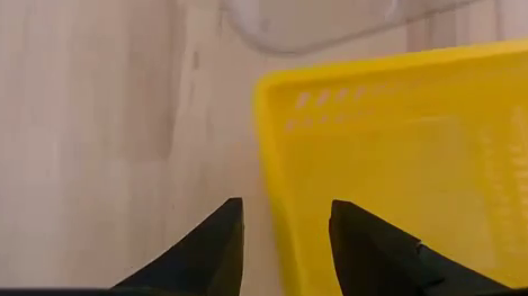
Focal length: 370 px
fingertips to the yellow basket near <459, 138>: 11.1 cm.
